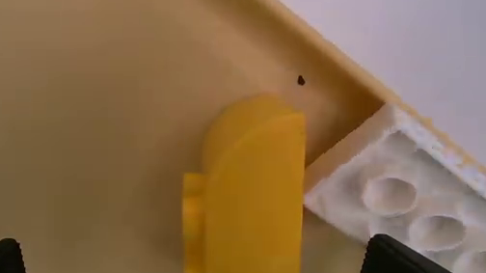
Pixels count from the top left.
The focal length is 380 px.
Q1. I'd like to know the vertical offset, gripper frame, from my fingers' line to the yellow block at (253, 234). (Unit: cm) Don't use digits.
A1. two centimetres up

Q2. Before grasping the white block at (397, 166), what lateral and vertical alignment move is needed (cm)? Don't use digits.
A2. five centimetres right / two centimetres up

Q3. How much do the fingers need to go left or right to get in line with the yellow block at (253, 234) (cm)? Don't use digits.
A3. one centimetre right

